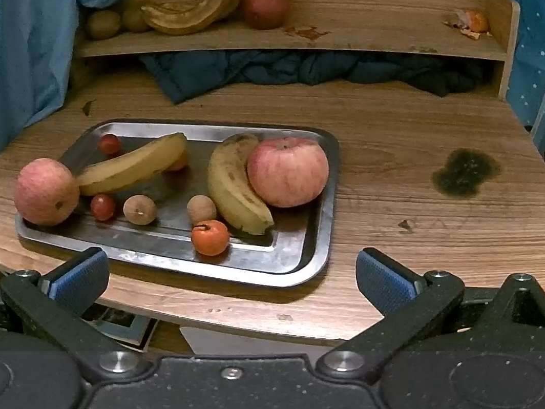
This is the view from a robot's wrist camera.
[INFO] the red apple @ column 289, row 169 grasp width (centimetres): 6.7
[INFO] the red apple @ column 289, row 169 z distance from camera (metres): 0.300
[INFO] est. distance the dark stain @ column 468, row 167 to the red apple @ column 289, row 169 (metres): 0.203
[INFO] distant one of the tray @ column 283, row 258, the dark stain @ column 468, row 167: dark stain
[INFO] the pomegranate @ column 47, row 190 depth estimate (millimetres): 311
